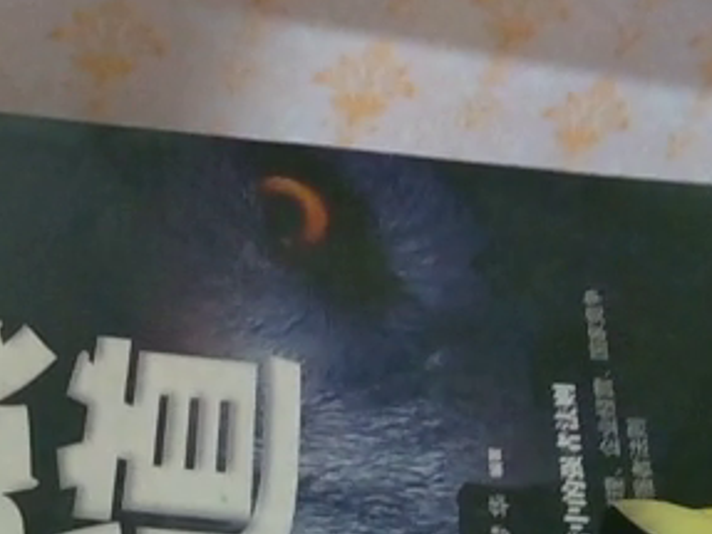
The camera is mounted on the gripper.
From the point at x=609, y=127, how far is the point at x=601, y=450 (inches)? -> 16.5
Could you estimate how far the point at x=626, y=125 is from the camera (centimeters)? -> 59.9
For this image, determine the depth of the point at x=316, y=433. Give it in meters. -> 0.194
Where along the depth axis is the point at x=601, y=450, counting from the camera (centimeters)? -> 20.9
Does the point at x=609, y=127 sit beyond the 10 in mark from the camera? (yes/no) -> yes
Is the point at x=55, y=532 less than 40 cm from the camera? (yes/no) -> yes
